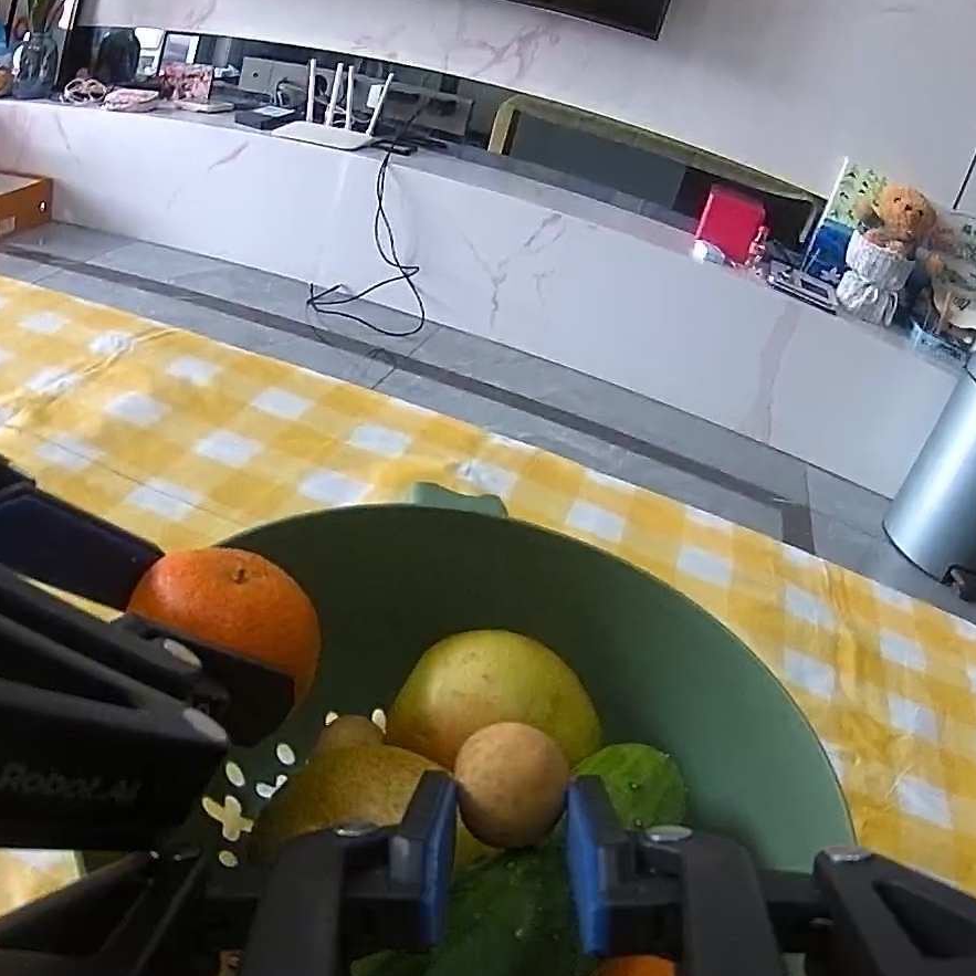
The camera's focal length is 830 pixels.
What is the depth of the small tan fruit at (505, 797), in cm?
15.0
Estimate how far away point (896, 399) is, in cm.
149.4
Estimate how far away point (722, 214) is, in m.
1.540
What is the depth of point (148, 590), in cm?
17.3
